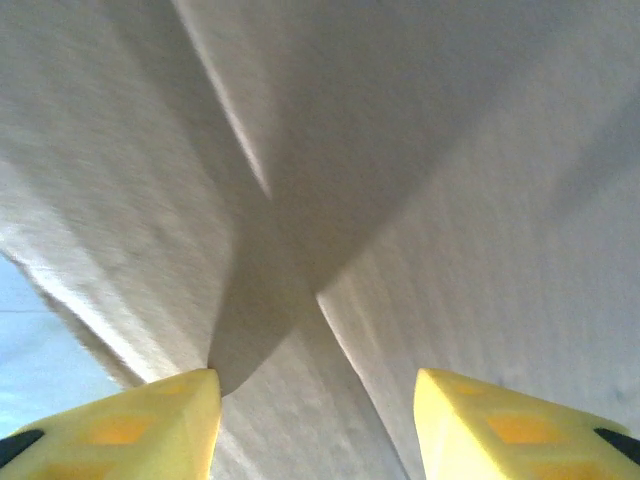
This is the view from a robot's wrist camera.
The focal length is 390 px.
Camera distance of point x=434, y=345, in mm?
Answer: Roughly 108 millimetres
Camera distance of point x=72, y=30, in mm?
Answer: Roughly 62 millimetres
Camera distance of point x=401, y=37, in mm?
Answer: Roughly 74 millimetres
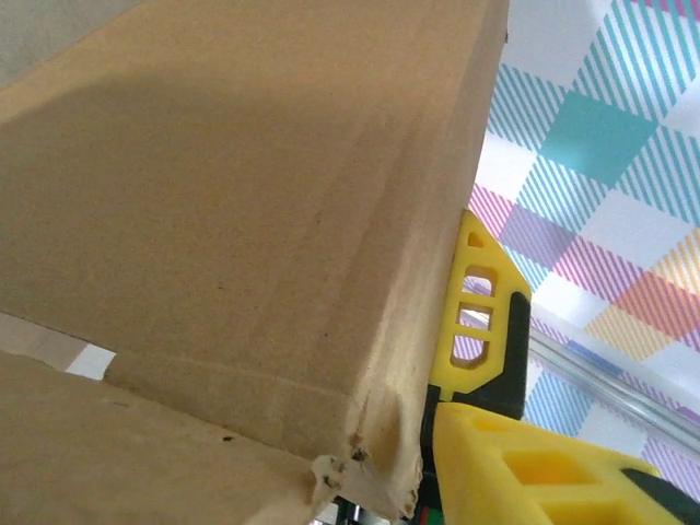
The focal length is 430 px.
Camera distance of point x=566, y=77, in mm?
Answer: Roughly 421 millimetres
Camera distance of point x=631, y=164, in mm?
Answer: Roughly 439 millimetres
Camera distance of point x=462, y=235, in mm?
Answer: Roughly 139 millimetres
